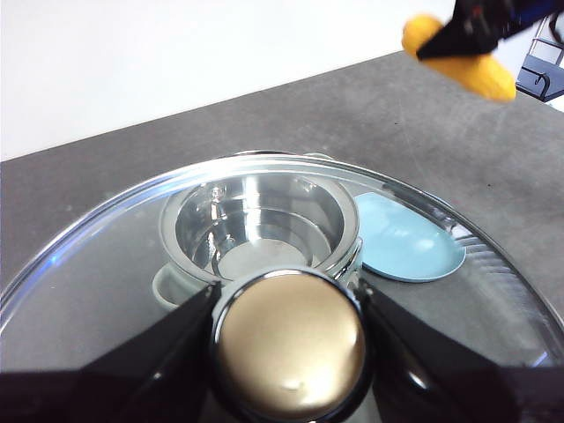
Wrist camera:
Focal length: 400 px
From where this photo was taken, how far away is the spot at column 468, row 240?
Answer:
The spot at column 468, row 240 sits about 17.7 cm away.
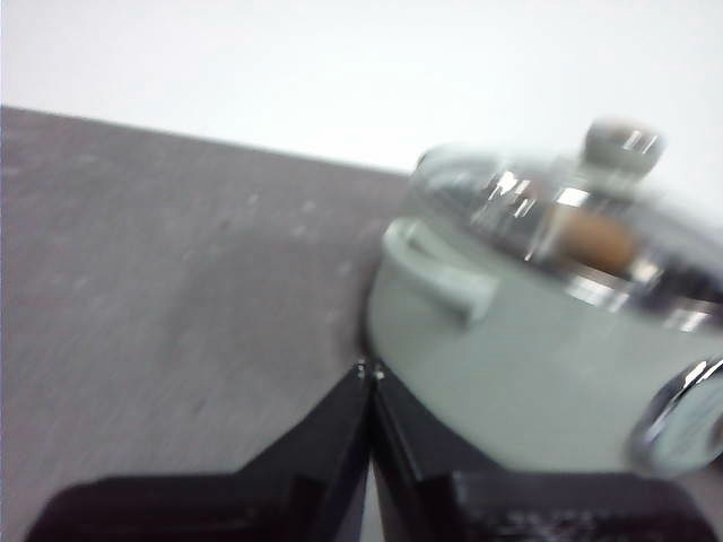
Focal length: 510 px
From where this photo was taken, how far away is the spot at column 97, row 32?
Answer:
The spot at column 97, row 32 sits about 66.2 cm away.
